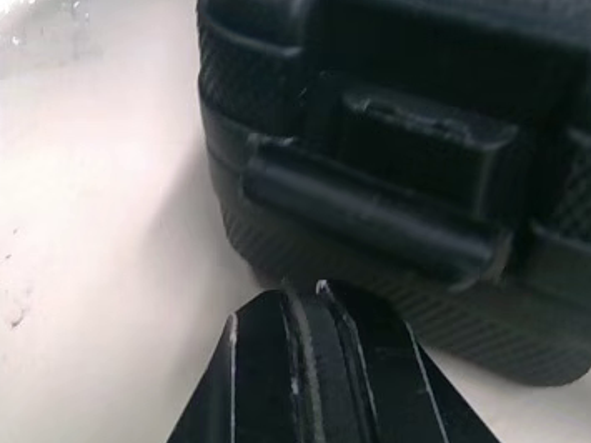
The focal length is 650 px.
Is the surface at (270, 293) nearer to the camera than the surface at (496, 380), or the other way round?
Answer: surface at (270, 293)
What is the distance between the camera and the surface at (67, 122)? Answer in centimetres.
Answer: 16.3
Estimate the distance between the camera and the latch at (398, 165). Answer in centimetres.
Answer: 8.1
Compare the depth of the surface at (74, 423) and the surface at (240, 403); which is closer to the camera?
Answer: surface at (240, 403)
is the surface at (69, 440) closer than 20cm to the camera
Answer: Yep
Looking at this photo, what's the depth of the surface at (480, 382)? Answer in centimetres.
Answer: 10.6
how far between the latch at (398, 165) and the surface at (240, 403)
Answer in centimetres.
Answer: 3.5
